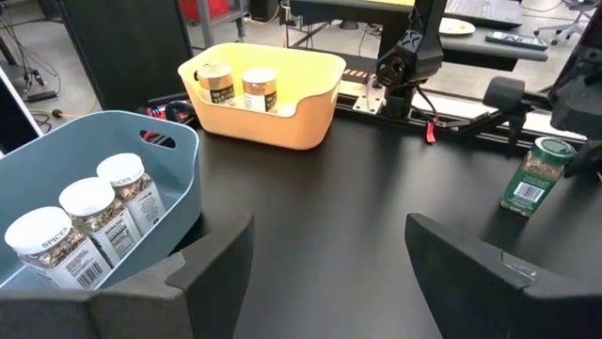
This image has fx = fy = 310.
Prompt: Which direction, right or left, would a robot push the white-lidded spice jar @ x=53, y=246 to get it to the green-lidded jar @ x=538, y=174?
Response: right

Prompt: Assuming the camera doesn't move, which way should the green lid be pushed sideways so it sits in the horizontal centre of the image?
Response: left

